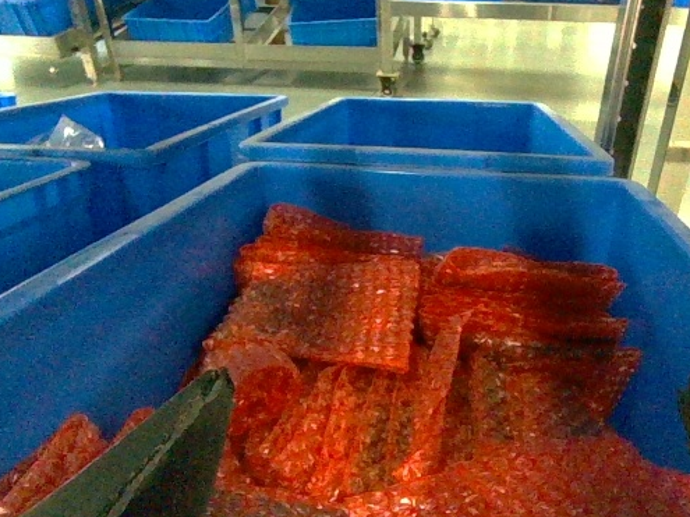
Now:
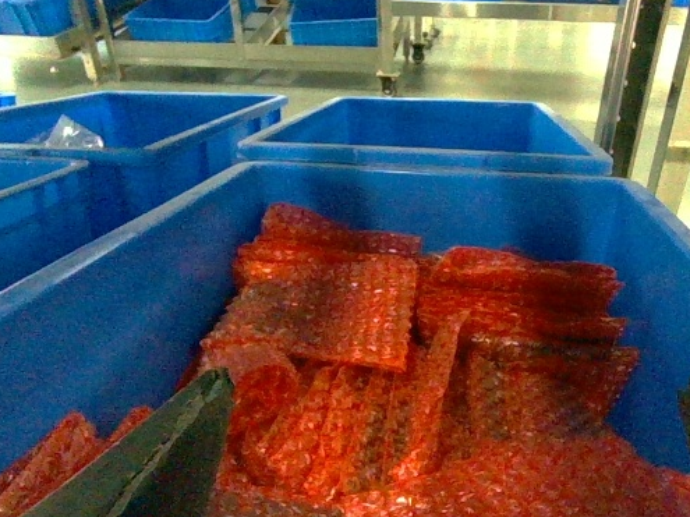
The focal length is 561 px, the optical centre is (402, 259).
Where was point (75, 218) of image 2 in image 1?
[77, 218]
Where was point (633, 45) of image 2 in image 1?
[634, 45]
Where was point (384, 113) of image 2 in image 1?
[384, 114]
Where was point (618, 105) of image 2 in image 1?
[618, 105]
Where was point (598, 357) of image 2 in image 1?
[600, 358]
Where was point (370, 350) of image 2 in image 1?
[372, 351]
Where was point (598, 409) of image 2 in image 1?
[600, 409]
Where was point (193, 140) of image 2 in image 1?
[193, 140]
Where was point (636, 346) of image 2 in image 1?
[637, 346]
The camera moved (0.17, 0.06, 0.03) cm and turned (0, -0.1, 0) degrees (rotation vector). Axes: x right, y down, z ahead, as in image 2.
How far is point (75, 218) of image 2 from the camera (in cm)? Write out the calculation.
Same point in image 1: (77, 218)
Lens distortion: small
Without the rotation = (77, 218) rotated by (0, 0.1, 0) degrees = (78, 218)
Shift in x = 78 − 75 = 3 px, too small to triangulate
Depth by eye ≈ 50.4 cm
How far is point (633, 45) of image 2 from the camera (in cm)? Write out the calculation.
Same point in image 1: (634, 45)
Lens distortion: small
Without the rotation = (634, 45) rotated by (0, 0.1, 0) degrees = (635, 45)
Shift in x = 635 − 633 = 2 px, too small to triangulate
Depth by eye ≈ 69.3 cm
